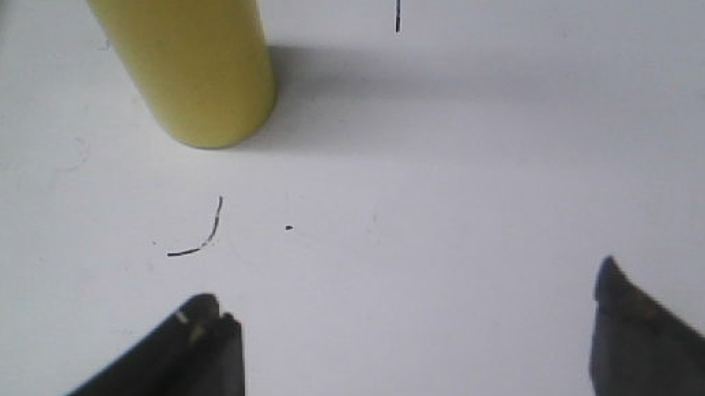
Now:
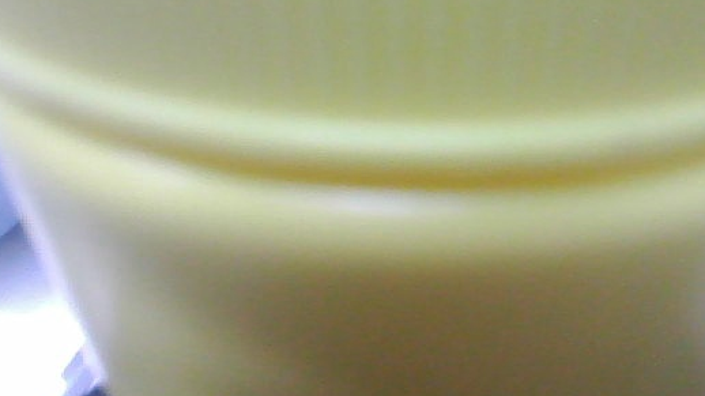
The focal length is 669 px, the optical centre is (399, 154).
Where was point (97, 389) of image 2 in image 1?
on the gripper
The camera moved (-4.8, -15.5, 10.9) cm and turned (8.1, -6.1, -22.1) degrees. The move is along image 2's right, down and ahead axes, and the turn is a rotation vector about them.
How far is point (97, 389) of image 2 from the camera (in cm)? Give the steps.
In image 1: it moves with the camera, so can't triangulate
Depth by eye ≈ 7.6 cm
